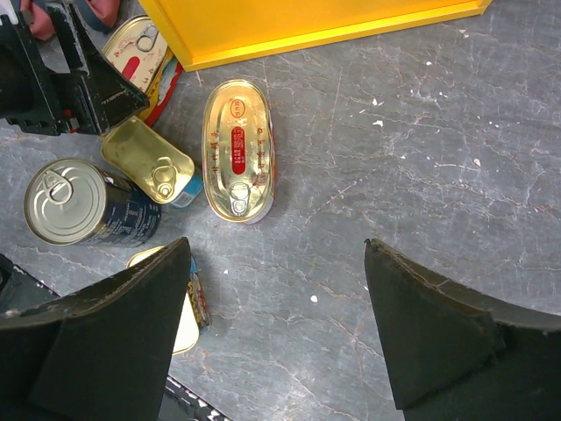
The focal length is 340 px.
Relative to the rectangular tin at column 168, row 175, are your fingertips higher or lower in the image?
lower

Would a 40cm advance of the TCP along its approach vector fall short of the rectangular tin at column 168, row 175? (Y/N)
N

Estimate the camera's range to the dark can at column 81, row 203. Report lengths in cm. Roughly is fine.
28

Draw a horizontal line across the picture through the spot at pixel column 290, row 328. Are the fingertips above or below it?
above

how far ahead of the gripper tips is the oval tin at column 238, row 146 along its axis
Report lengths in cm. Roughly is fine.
19

